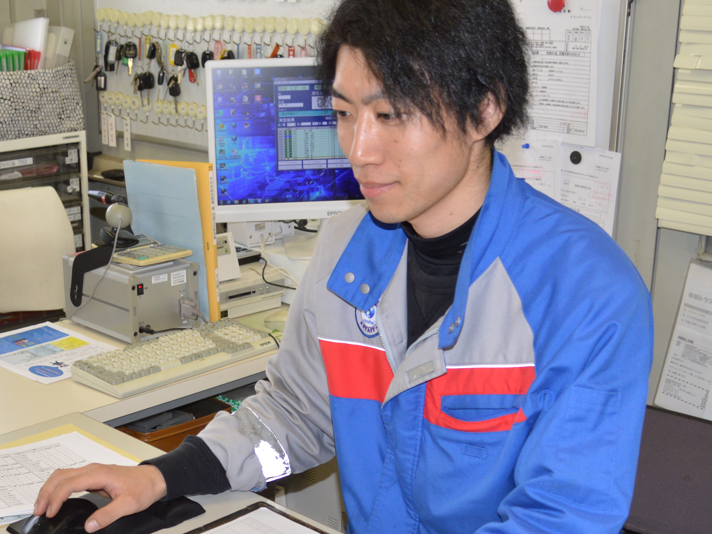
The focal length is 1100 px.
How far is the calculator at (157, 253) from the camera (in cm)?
221.2
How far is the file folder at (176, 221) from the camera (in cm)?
235.7
